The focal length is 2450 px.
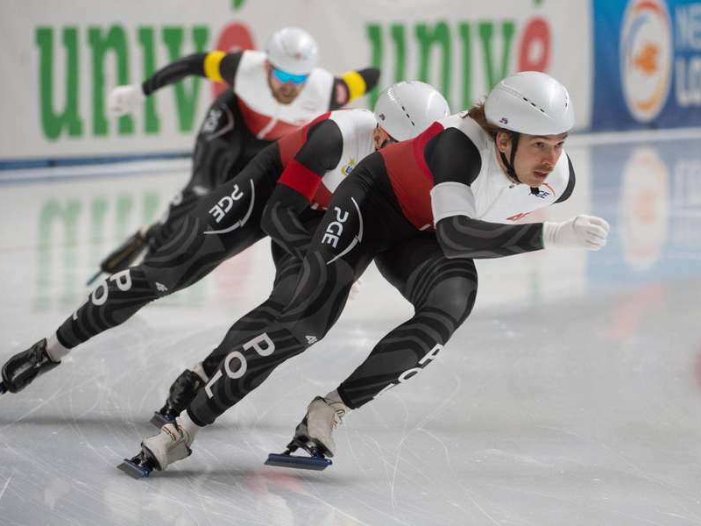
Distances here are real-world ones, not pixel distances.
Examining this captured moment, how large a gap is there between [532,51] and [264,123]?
62.6 ft

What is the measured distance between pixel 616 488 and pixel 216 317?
479 centimetres

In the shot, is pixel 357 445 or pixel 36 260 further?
pixel 36 260

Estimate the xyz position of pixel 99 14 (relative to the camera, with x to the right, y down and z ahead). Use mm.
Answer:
(-2447, -2422, 23849)

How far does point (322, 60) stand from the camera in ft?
89.5

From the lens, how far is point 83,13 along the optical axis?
77.5ft

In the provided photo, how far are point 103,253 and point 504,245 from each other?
8.36m

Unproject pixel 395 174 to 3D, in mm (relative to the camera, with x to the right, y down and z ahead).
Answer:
(135, -266, 7309)

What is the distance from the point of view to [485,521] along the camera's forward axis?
6.03 metres

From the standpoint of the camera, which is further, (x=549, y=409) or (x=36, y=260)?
(x=36, y=260)

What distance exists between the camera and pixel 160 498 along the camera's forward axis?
631 centimetres

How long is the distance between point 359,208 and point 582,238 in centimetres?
117

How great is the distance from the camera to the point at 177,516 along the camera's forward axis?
19.8 ft

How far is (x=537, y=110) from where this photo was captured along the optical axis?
6643 millimetres

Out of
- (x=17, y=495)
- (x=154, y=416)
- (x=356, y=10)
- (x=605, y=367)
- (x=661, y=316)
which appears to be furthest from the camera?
(x=356, y=10)

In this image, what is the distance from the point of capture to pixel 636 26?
111ft

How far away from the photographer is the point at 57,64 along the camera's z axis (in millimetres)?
23301

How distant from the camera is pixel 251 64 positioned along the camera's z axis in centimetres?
1247

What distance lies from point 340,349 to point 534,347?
79 cm

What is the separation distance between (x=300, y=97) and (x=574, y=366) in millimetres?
3215

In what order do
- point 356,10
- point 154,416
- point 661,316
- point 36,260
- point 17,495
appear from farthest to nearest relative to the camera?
point 356,10 > point 36,260 > point 661,316 > point 154,416 > point 17,495

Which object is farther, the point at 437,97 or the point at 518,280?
the point at 518,280

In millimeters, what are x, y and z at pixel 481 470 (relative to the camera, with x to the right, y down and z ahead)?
(368, 583, 6884)
